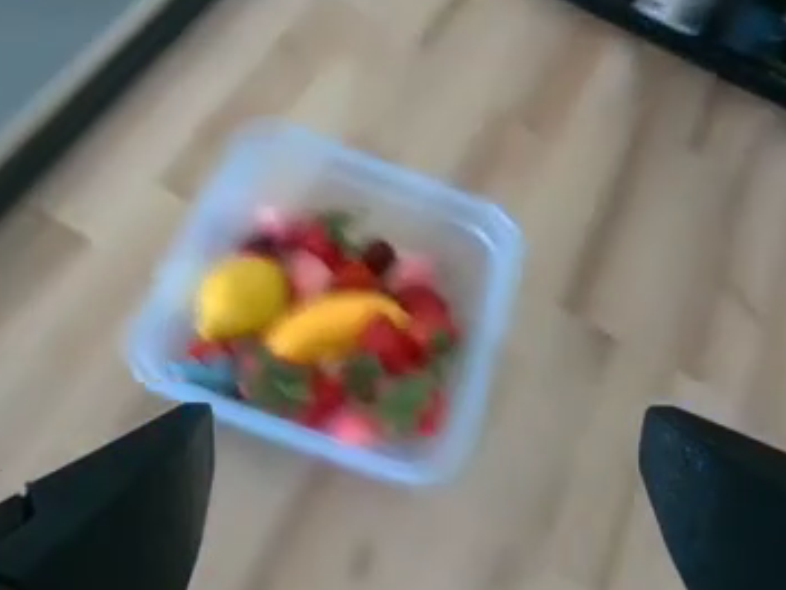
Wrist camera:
In a straight line, how far is the banana at 340,320 from the fingertips? I need it in cm.
30.0
if the hand moves 10 centimeters straight ahead, does it still fall short of the lemon at 237,298
Return a boolean.
True
Can you confirm the lemon at 237,298 lies to the right of the end effector? Return a boolean.
False
